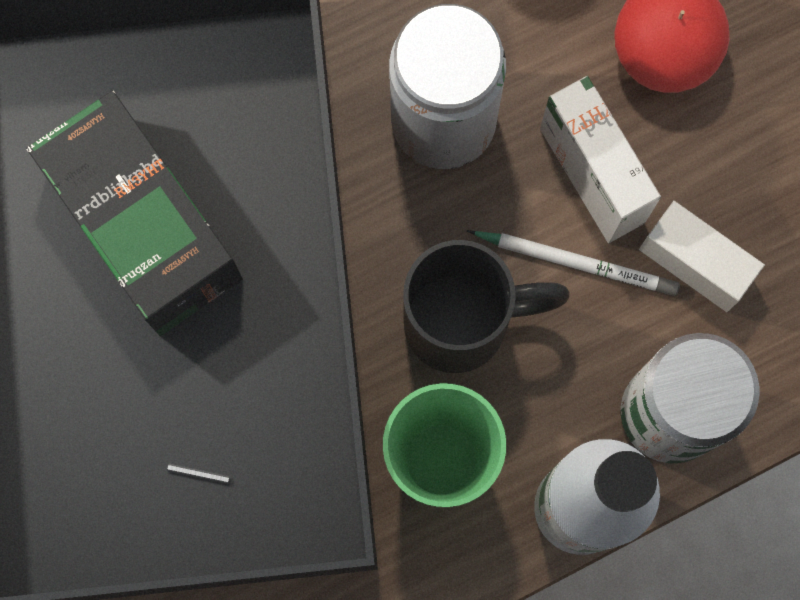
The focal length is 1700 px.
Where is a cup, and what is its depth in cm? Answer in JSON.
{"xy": [444, 445], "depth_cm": 108.8}
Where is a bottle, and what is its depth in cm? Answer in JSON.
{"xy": [597, 498], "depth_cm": 88.0}
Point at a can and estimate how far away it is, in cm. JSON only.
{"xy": [690, 398], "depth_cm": 97.4}
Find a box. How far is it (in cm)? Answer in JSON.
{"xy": [598, 159], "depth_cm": 104.8}
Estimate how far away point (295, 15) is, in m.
1.141
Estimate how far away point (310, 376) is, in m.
1.097
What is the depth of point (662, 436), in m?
0.991
